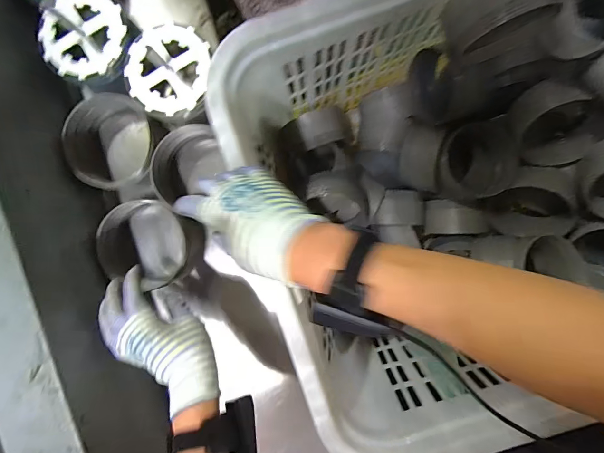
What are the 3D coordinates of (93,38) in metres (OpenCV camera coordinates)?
(-0.296, -0.267, 0.460)

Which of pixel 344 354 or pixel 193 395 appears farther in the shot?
pixel 344 354

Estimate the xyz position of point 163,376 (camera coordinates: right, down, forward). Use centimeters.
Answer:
(-16.2, 17.4, 39.5)

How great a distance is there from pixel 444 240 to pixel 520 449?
38.7cm

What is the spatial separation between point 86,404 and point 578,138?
2.677 ft

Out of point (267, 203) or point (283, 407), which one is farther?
point (283, 407)

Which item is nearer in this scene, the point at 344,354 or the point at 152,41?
the point at 152,41

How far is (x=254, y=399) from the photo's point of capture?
0.579 metres

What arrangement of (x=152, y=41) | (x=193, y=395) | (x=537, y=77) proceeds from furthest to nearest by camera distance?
(x=537, y=77)
(x=152, y=41)
(x=193, y=395)

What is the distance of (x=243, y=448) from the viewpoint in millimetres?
413

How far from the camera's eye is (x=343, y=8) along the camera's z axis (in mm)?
418

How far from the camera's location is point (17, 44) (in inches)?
18.16

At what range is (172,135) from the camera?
0.516 m

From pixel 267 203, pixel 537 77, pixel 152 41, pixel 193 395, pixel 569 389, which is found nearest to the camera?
pixel 569 389

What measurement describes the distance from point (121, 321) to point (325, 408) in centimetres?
26.9

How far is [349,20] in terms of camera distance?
1.427 ft

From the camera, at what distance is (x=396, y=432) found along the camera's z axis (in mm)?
450

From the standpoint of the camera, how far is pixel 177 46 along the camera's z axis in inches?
18.09

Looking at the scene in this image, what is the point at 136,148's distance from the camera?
0.545 metres

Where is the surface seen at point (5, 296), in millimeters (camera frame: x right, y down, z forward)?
(-329, 77, 371)

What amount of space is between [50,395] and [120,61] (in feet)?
1.430

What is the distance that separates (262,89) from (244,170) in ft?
0.696

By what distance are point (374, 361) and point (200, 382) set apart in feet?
1.145
